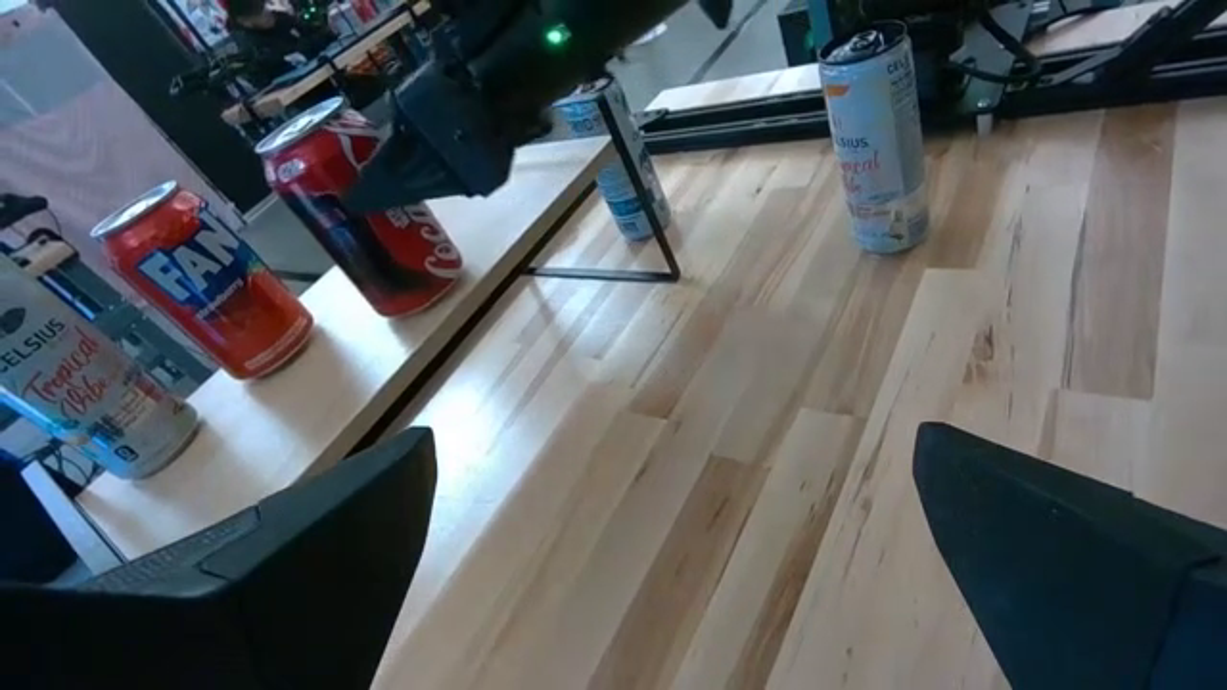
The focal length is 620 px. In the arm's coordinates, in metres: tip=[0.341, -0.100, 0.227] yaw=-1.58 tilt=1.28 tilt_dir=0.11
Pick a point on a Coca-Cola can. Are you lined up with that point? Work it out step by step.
Coca-Cola can: at (374, 221)
Going straight down, the gripper lands: below the image
Offset right in the image ≈ -0.165 m
Offset up in the image ≈ 0.245 m
Image right, in the arm's axes = (cos(yaw), sin(yaw)) = (cos(-1.58), sin(-1.58)) = (-0.009, -1.000)
Image up, in the arm's axes = (-sin(yaw), cos(yaw)) = (1.000, -0.009)
Move = offset right × image right + offset up × image up = -0.165 × (-0.009, -1.000) + 0.245 × (1.000, -0.009) = (0.246, 0.163) m
New position = tip + move = (0.341, -0.100) + (0.246, 0.163) = (0.587, 0.063) m
Distance to move = √(0.246² + 0.163²) = 0.295 m
Lined up (within 0.02 m)? 0.295 ≥ 0.02, so no
